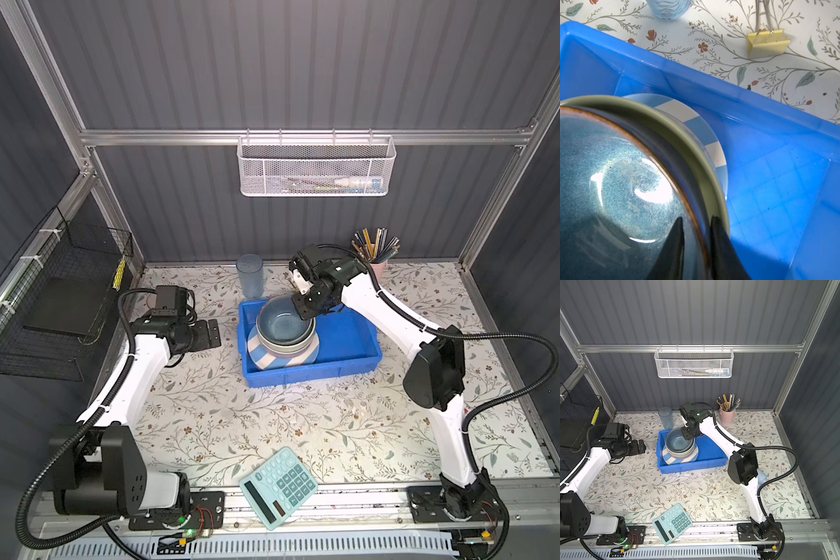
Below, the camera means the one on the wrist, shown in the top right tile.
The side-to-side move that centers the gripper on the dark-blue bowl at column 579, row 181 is 9.4 centimeters to the left.
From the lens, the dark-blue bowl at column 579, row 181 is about 12.6 centimeters away.
